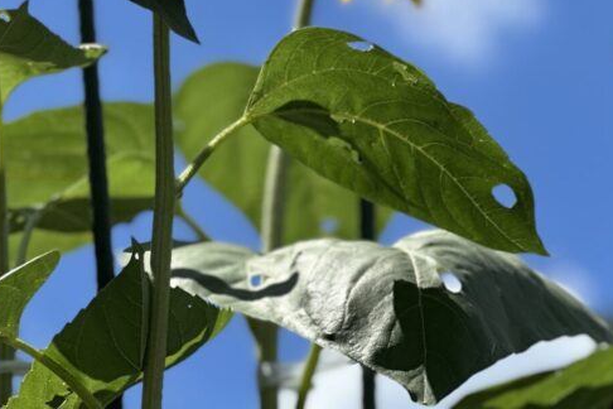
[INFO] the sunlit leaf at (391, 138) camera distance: 138 centimetres
